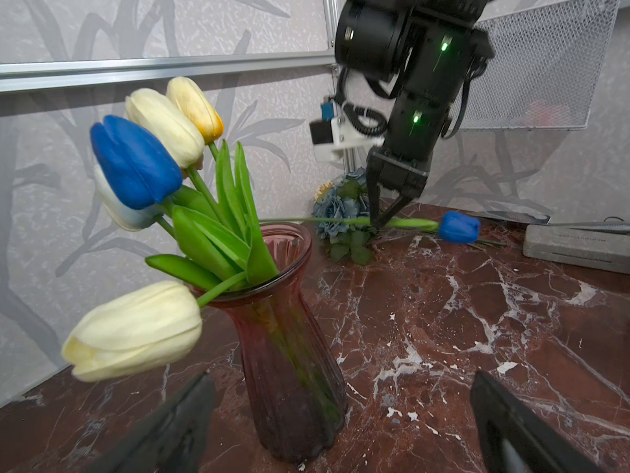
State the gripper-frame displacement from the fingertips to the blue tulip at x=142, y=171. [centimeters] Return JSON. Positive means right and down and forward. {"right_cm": -9.6, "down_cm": -5.6, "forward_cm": 6.4}
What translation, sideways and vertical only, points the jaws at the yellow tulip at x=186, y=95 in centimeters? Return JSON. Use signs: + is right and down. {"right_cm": -10.4, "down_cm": -8.6}
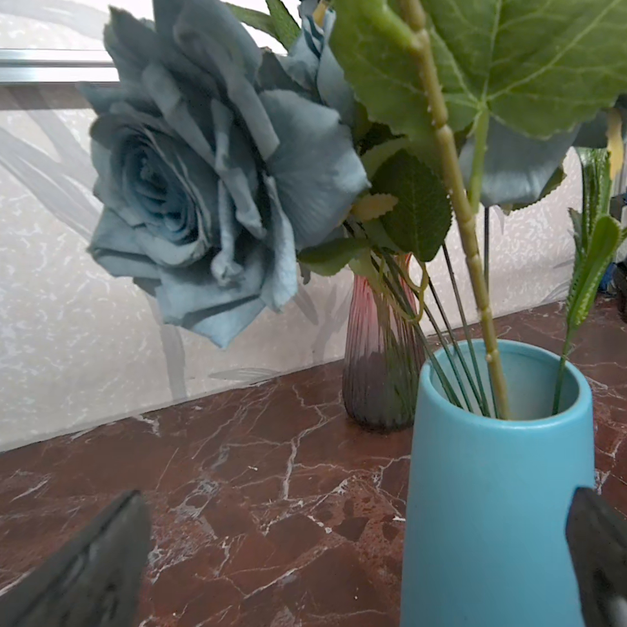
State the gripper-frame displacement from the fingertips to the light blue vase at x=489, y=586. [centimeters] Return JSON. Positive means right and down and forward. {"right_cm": 5.0, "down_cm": 8.7, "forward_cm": 3.2}
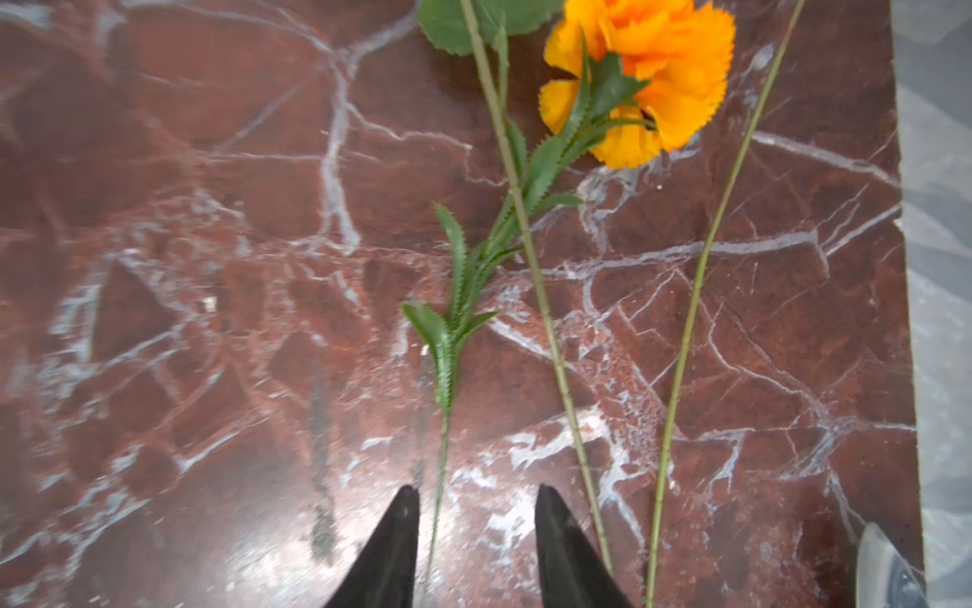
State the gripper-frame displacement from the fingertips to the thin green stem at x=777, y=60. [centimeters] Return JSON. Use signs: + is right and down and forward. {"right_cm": 14.0, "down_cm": -11.3, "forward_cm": 12.9}
